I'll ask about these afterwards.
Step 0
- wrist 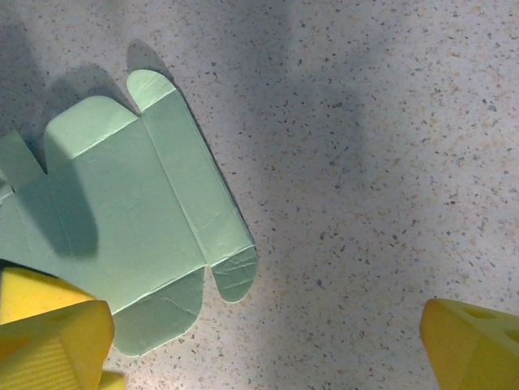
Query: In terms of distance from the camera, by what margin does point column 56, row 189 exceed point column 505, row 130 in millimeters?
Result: Point column 56, row 189 is farther by 72 millimetres.
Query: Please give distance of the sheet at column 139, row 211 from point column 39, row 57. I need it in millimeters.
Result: roughly 196 millimetres
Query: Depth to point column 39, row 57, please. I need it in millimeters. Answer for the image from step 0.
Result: Maybe 308 millimetres.
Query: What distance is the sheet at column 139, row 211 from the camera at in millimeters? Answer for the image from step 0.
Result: Around 257 millimetres.
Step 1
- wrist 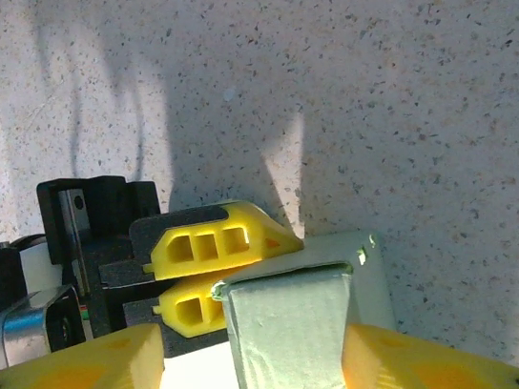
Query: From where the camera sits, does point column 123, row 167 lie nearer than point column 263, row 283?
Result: no
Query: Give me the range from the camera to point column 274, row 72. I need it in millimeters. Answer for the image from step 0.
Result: 250 millimetres.
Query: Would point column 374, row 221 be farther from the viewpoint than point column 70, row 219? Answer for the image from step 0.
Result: no
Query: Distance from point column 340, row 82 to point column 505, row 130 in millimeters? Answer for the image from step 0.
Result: About 114 millimetres apart.
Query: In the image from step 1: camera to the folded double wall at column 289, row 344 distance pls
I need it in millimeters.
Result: Close to 100 millimetres.
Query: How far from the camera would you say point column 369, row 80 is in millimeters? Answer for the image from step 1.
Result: Looks like 188 millimetres.
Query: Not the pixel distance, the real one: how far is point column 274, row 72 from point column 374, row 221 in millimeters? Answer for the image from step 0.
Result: Looks like 138 millimetres.
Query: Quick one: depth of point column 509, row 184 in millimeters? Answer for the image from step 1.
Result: The camera is 163 millimetres from point column 509, row 184.
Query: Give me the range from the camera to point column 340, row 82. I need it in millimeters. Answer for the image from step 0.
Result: Looks like 237 millimetres.
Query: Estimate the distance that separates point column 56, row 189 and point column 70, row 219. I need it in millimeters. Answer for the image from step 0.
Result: I'd say 32 millimetres.
